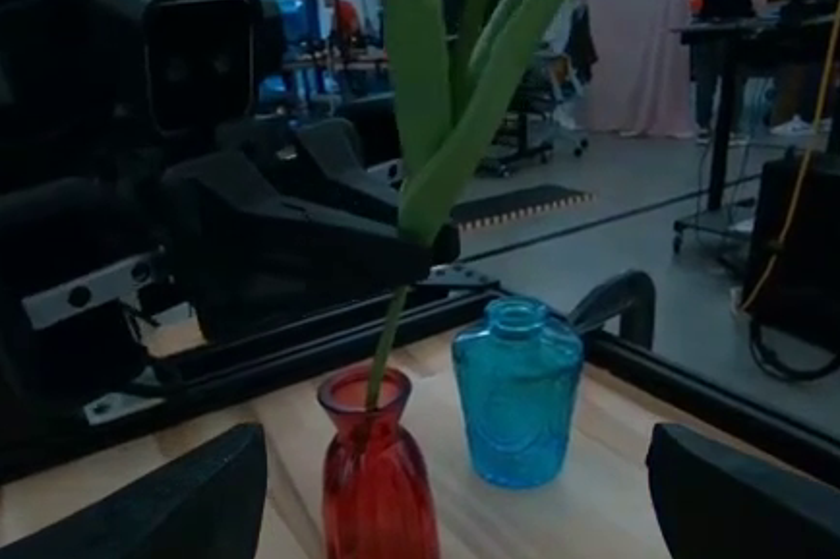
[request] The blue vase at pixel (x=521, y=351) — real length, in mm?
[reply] about 103 millimetres
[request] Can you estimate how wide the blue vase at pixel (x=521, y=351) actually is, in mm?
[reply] about 60 millimetres
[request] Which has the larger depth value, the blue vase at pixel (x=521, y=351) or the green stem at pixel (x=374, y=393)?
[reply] the blue vase
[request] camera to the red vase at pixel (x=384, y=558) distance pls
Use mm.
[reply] about 259 millimetres
